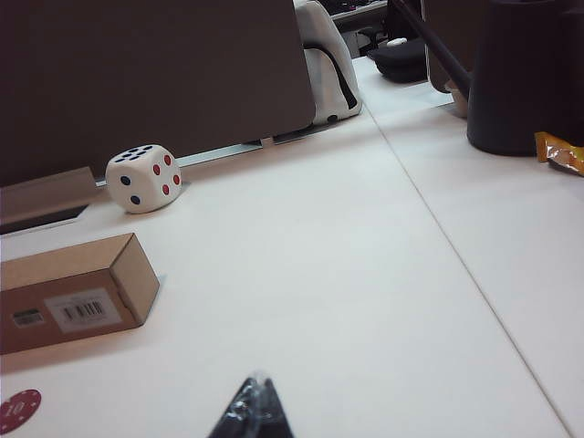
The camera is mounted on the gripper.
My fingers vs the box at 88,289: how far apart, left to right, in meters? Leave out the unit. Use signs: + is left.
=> 0.180
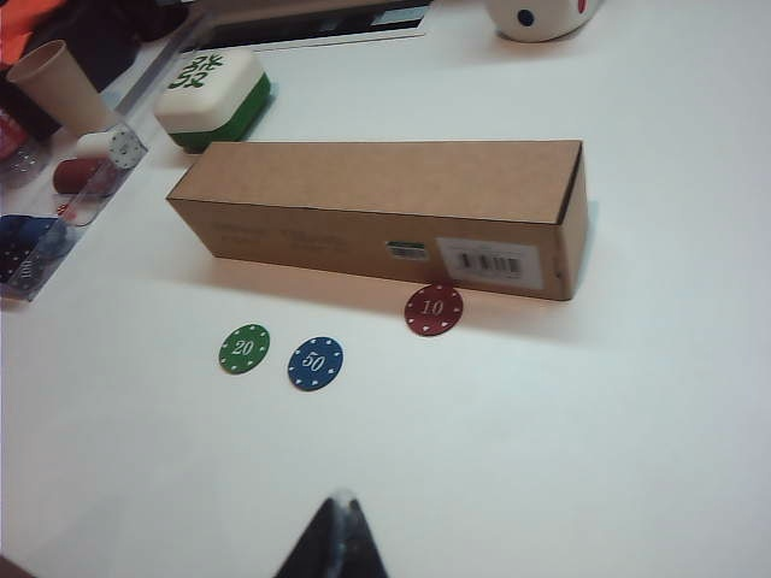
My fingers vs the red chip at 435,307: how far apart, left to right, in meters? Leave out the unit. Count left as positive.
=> -0.032
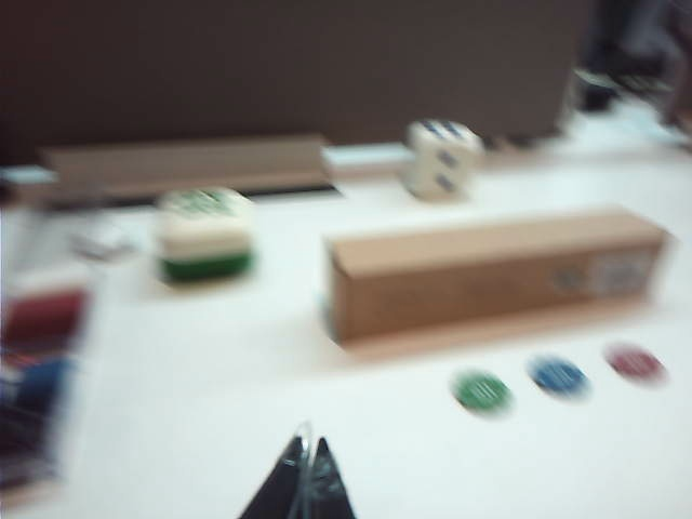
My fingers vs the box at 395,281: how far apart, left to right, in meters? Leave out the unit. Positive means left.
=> -0.037
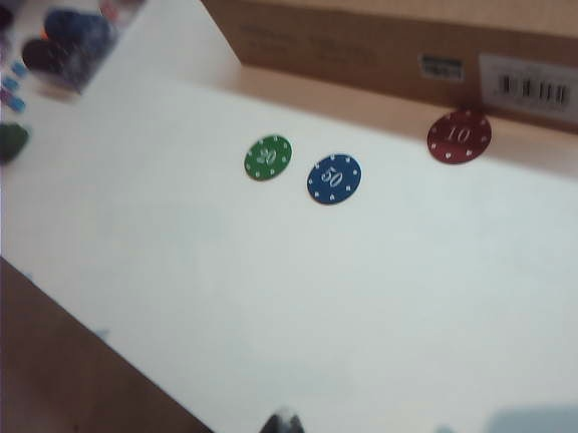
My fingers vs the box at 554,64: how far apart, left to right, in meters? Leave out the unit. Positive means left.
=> -0.119
